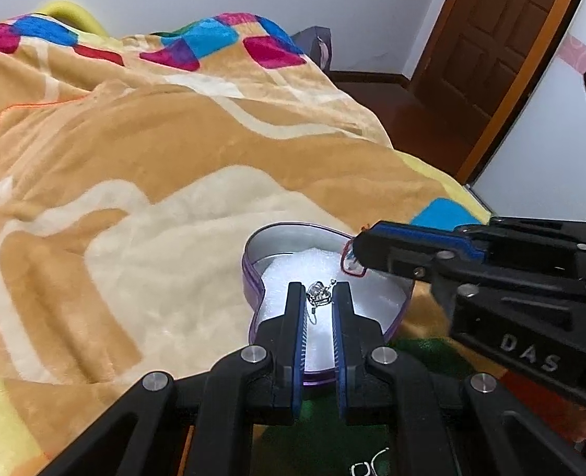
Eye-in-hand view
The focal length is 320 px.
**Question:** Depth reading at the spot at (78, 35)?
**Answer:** 0.421 m

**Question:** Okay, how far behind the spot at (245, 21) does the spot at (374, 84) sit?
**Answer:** 1.346 m

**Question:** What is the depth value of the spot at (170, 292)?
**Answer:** 0.183 m

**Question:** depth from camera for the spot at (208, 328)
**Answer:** 0.176 m

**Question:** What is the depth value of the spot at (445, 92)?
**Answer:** 1.715 m

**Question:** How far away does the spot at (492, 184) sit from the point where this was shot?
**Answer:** 1.081 m

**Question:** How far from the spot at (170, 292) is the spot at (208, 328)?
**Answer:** 0.032 m

